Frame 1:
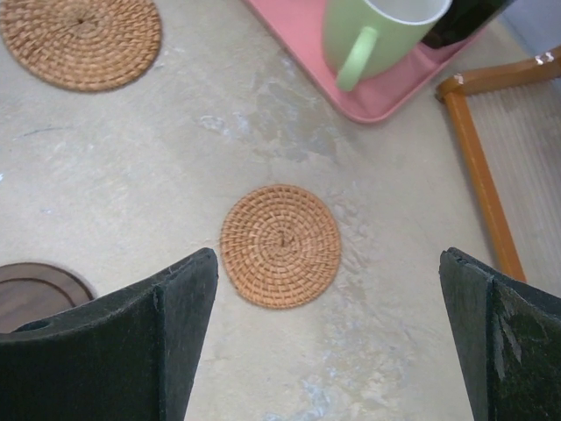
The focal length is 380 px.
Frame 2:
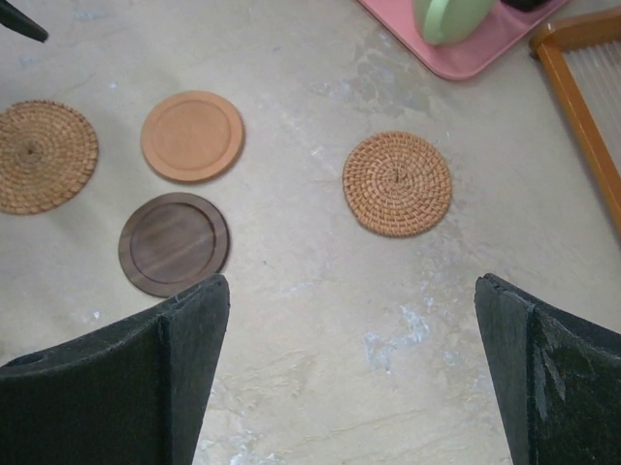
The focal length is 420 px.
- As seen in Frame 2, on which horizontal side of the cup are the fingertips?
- Left
